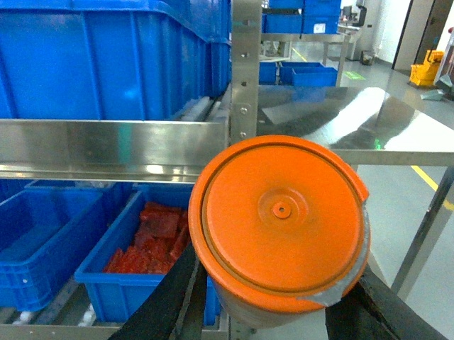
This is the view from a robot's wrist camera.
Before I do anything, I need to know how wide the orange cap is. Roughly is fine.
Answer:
roughly 40 mm
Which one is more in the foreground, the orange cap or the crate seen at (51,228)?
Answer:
the orange cap
